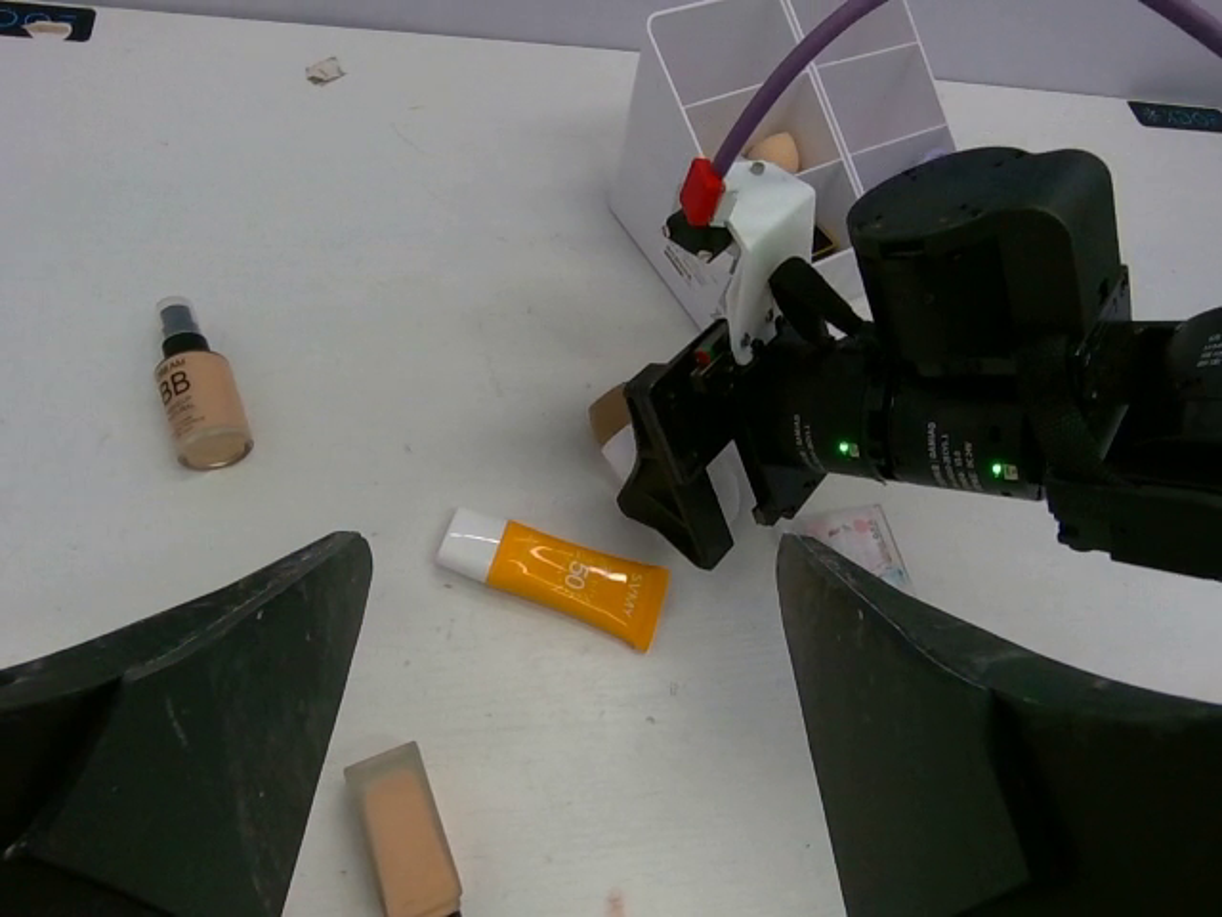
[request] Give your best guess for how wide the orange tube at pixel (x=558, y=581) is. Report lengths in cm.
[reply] 3.5 cm
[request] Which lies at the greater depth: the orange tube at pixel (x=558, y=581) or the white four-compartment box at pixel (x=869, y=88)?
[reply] the white four-compartment box
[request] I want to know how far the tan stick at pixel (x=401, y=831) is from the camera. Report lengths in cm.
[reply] 30.6 cm
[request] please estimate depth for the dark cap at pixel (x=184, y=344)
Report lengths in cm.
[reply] 38.4 cm
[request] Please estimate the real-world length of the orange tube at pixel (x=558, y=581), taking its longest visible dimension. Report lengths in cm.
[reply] 11.7 cm
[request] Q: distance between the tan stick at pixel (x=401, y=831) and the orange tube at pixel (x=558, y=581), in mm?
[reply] 132 mm
